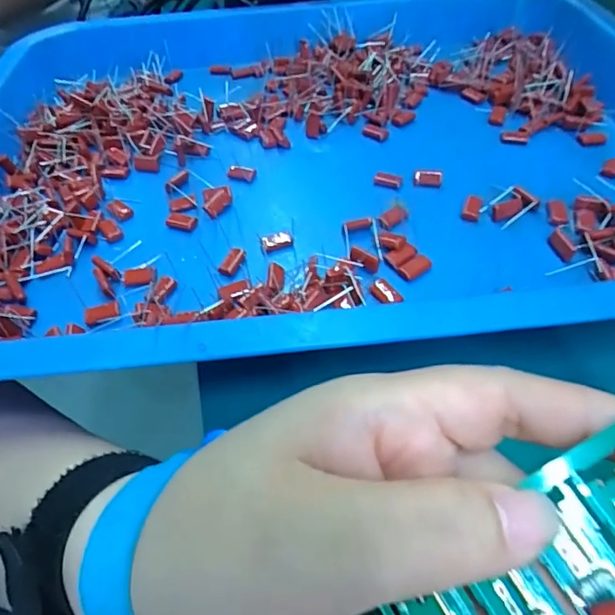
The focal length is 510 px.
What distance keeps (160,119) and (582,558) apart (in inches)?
12.56

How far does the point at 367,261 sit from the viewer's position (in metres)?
0.244

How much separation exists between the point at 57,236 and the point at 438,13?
331 mm

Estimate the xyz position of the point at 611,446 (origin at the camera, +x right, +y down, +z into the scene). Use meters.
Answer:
(0.072, 0.033, 0.121)

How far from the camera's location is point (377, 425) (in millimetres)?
122

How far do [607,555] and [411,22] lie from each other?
0.392 meters

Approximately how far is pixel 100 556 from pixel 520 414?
0.372 feet

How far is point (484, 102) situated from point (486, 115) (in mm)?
18

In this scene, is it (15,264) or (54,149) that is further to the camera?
(54,149)

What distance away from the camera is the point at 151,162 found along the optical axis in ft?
1.015

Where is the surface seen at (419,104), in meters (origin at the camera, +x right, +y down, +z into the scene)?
(0.077, -0.139, 0.350)

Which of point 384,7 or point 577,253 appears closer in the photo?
point 577,253

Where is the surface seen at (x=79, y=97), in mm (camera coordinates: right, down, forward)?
(-150, -139, 335)

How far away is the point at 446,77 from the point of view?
0.363m

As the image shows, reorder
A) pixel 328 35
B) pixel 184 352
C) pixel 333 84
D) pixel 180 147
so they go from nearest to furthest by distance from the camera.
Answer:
pixel 184 352
pixel 180 147
pixel 333 84
pixel 328 35

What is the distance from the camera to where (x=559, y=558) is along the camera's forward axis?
116 mm

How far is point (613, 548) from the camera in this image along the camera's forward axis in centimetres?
11.5

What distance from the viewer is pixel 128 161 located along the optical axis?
0.313m

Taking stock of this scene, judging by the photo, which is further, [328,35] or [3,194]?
[328,35]

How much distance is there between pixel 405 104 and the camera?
0.340 m

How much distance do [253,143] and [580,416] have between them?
0.259 meters

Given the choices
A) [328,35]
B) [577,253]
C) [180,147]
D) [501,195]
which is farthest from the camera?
[328,35]

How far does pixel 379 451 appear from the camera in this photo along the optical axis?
0.397ft
